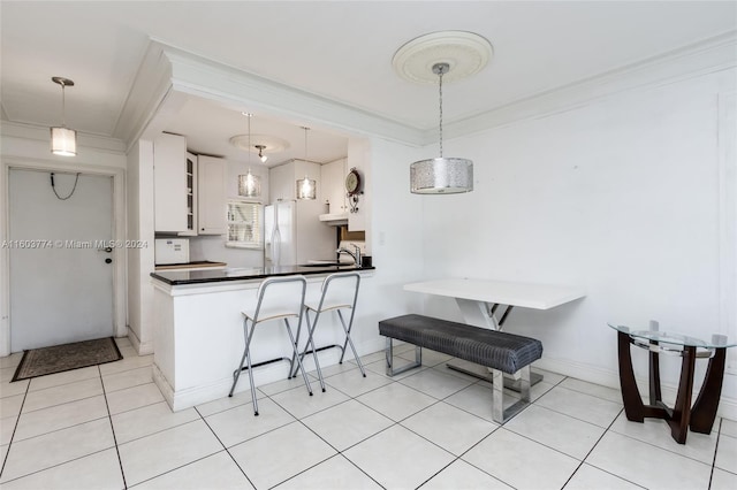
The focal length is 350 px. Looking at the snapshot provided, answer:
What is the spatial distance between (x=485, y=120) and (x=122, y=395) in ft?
13.3

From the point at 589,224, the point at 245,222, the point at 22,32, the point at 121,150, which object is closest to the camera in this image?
the point at 22,32

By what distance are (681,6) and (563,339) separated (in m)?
2.46

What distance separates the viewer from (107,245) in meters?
4.33

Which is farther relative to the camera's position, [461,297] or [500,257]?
[500,257]

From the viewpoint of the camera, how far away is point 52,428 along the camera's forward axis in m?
2.20

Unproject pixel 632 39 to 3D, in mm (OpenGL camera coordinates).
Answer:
(1712, 1331, -2246)

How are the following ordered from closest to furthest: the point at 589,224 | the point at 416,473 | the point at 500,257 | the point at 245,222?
the point at 416,473
the point at 589,224
the point at 500,257
the point at 245,222

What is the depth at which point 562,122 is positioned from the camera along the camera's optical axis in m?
3.05

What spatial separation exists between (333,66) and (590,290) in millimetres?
2740

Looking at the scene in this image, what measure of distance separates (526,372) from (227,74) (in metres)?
3.14

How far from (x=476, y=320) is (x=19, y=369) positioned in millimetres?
4220

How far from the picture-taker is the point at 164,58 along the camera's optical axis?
93.6 inches

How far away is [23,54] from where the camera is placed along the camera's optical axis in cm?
238

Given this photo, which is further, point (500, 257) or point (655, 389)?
point (500, 257)

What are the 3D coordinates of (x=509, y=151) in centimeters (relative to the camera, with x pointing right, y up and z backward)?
(139, 93, -342)

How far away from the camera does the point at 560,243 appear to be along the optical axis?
121 inches

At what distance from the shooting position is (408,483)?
66.3 inches

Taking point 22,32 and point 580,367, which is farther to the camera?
point 580,367

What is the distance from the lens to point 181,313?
249cm

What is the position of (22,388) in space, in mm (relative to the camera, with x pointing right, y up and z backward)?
(-2812, -1165, -2818)

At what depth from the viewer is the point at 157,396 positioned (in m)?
2.66

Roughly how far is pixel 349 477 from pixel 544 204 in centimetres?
272
